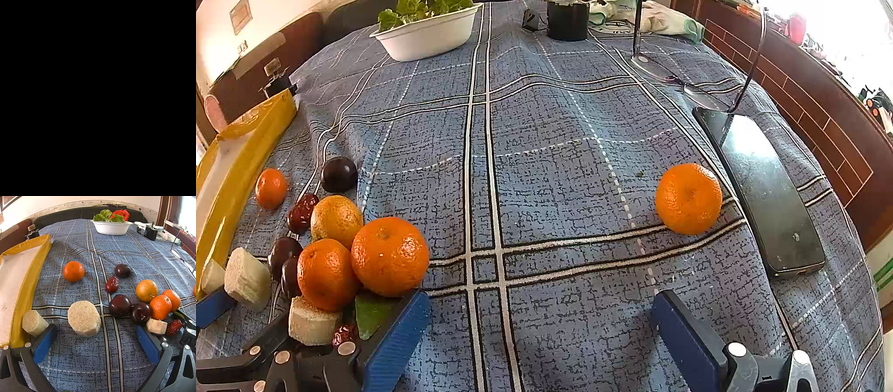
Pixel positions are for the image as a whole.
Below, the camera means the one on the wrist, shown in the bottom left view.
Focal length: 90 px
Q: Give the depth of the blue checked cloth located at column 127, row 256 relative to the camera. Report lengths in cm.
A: In this image, the depth of the blue checked cloth located at column 127, row 256 is roughly 20.1 centimeters.
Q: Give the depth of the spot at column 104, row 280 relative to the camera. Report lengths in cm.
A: In this image, the depth of the spot at column 104, row 280 is roughly 15.6 centimeters.
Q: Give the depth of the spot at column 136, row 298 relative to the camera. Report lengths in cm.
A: In this image, the depth of the spot at column 136, row 298 is roughly 13.5 centimeters.
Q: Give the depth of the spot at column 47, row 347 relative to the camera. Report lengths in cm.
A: In this image, the depth of the spot at column 47, row 347 is roughly 7.5 centimeters.
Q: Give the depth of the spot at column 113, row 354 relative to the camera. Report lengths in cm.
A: In this image, the depth of the spot at column 113, row 354 is roughly 8.9 centimeters.
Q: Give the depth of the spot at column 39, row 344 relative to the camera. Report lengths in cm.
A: In this image, the depth of the spot at column 39, row 344 is roughly 6.4 centimeters.
